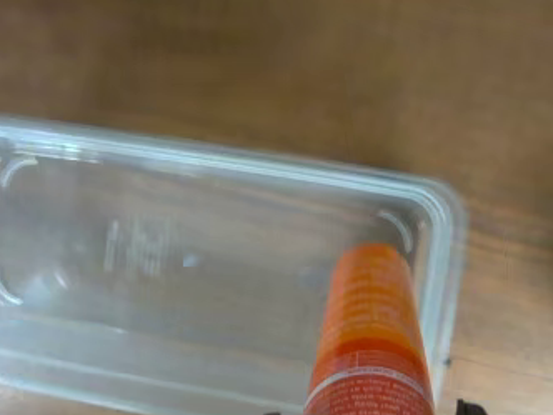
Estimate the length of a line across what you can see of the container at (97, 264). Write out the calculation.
Real size ≈ 18.7 cm
Opposite edges: (116, 408), (156, 139)
Size in pixels = sqrt((156 - 116)^2 + (408 - 139)^2) = 272 px
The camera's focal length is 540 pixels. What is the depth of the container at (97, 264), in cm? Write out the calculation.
Depth = focal length * real size / size in pixels = 540 * 18.7 / 272 = 37.1 cm
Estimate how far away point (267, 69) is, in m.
0.35
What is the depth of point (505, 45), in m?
0.34
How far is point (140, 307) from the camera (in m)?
0.37
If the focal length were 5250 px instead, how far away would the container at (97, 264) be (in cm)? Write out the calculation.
Depth = focal length * real size / size in pixels = 5250 * 18.7 / 272 = 360.9 cm
